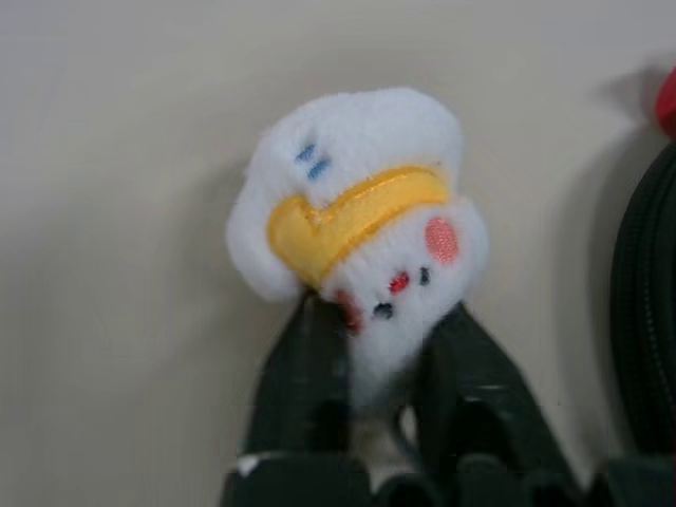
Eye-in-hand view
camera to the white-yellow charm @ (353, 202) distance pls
77 millimeters
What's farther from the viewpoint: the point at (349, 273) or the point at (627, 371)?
the point at (627, 371)
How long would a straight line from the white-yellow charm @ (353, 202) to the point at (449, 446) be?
44 millimeters
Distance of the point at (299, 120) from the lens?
86 millimeters
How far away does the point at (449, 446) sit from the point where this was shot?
65 millimeters
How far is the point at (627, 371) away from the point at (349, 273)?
72 millimeters
